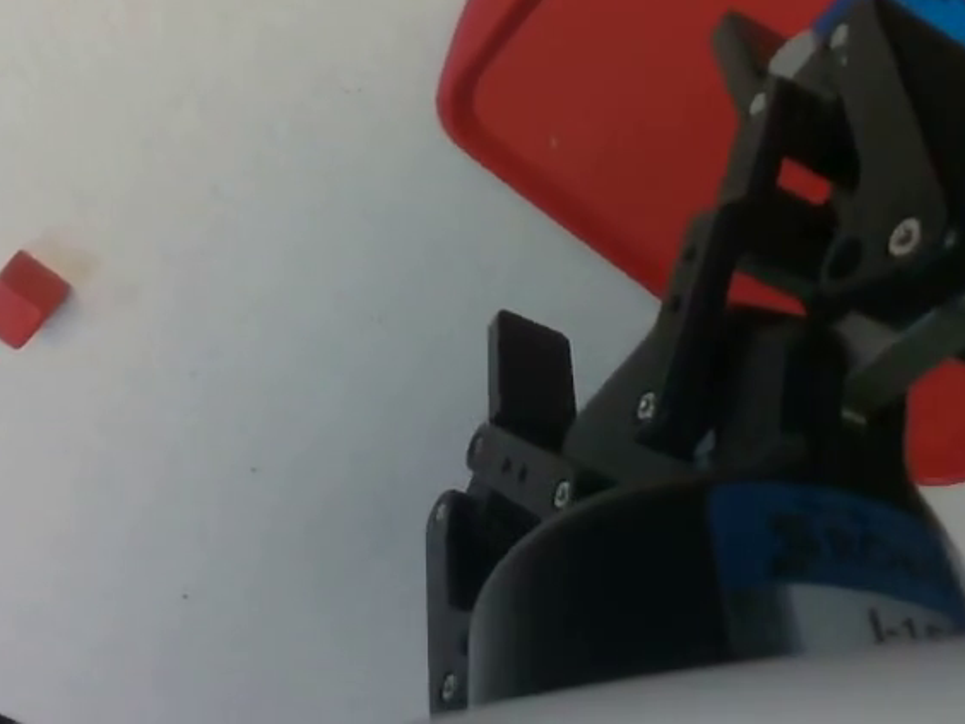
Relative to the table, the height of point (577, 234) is 0.6 inches.
